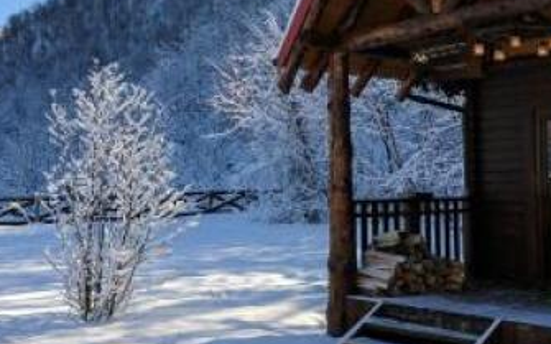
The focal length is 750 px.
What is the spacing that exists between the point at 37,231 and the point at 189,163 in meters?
26.5

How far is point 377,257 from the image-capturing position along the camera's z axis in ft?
27.9

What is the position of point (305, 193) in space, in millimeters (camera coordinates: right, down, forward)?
(938, 690, 24658)

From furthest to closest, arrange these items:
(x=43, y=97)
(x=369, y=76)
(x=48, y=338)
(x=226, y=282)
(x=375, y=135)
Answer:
(x=43, y=97)
(x=375, y=135)
(x=226, y=282)
(x=369, y=76)
(x=48, y=338)

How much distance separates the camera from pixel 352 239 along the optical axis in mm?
8309

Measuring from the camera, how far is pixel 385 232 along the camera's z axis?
9103 millimetres

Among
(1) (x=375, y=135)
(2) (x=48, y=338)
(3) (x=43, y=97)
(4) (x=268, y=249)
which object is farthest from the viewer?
(3) (x=43, y=97)

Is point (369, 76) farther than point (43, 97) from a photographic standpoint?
No

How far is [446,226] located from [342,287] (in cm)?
270

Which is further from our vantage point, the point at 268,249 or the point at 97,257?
the point at 268,249

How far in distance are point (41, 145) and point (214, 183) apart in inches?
526

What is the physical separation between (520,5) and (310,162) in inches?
714

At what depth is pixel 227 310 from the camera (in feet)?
30.1

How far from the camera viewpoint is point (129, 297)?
895 cm

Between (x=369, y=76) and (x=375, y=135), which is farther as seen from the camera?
(x=375, y=135)

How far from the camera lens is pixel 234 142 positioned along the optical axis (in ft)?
151

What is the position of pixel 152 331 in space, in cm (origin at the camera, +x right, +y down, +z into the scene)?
(-131, 169, 788)

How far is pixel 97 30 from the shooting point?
76.9 m

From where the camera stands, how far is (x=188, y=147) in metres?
50.6

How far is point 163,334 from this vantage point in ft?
25.4

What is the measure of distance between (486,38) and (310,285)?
4.78 meters

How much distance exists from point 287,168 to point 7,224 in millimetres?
9494

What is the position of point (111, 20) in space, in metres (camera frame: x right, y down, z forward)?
(-17.45, -16.08, 77.71)
